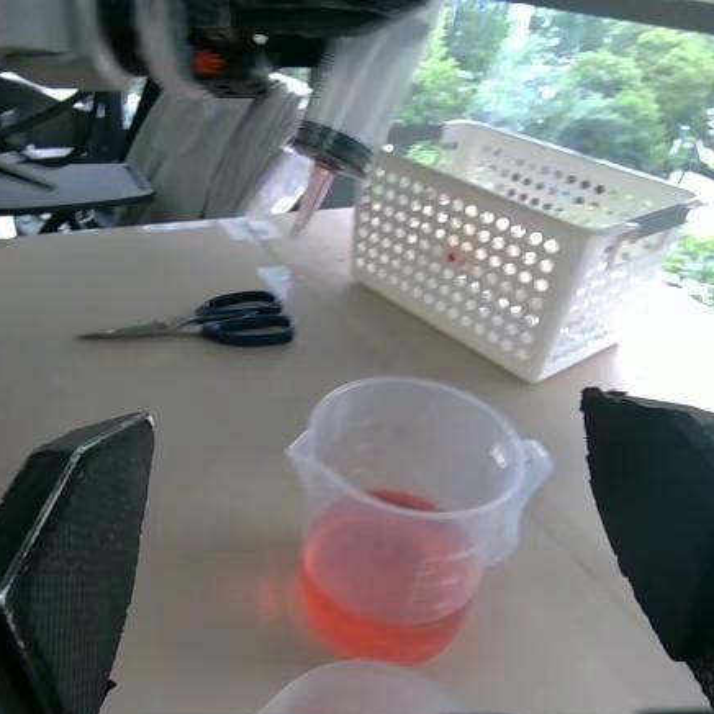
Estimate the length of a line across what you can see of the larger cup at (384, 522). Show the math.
Physical size ≈ 13.5 cm
Edge pixels: (313, 627), (470, 397)
Apparent size = √((470 − 313)² + (627 − 397)²) = 278 px
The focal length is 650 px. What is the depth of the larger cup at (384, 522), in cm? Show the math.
Depth = focal length × physical size / apparent size = 650 × 13.5 / 278 = 31.6 cm
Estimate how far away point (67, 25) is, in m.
0.257
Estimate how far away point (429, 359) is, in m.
0.542
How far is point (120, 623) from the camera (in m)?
0.084
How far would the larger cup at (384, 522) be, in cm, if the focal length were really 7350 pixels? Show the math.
Depth = focal length × physical size / apparent size = 7350 × 13.5 / 278 = 356.9 cm
